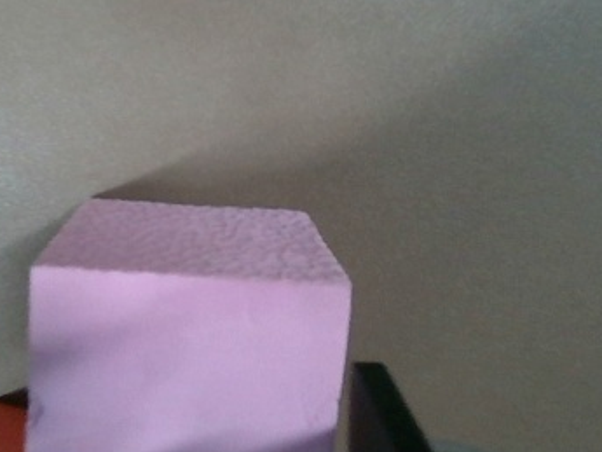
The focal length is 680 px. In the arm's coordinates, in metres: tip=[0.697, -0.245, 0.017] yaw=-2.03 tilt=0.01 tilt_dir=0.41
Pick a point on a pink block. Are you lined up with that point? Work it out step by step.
Pink block: pixel (191, 323)
Spot straight below the gripper: (160, 399)
Error right in the picture ≈ 0.010 m
Error up in the picture ≈ 0.033 m
Picture right, in the arm's axes = (cos(yaw), sin(yaw)) = (cos(-2.03), sin(-2.03)) = (-0.443, -0.896)
Picture up, in the arm's axes = (-sin(yaw), cos(yaw)) = (0.896, -0.443)
Move = error right × picture right + error up × picture up = 0.010 × (-0.443, -0.896) + 0.033 × (0.896, -0.443) = (0.025, -0.024) m
Target = tip + move = (0.697, -0.245) + (0.025, -0.024) = (0.722, -0.269) m
Length of the move = √(0.025² + (-0.024)²) = 0.035 m
Lined up (within 0.02 m)? 0.035 ≥ 0.02, so no
